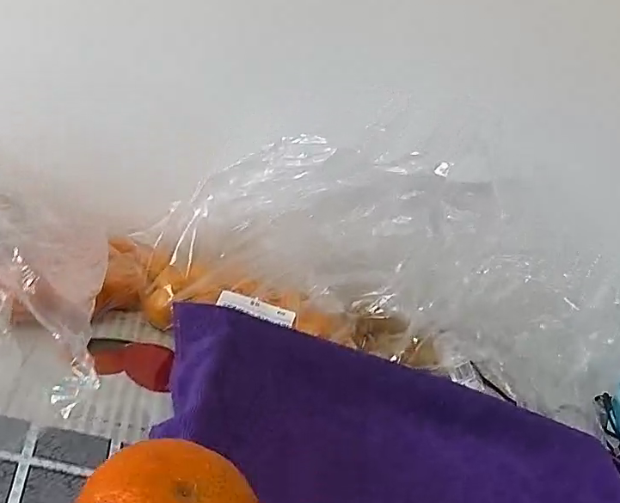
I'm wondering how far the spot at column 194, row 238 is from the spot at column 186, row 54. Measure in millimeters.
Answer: 156
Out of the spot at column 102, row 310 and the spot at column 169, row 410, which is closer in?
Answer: spot at column 169, row 410
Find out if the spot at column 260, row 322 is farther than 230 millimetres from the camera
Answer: Yes.
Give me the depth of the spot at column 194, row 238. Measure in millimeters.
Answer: 391
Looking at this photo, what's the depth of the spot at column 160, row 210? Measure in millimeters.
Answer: 440
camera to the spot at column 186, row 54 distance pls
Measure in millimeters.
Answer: 408
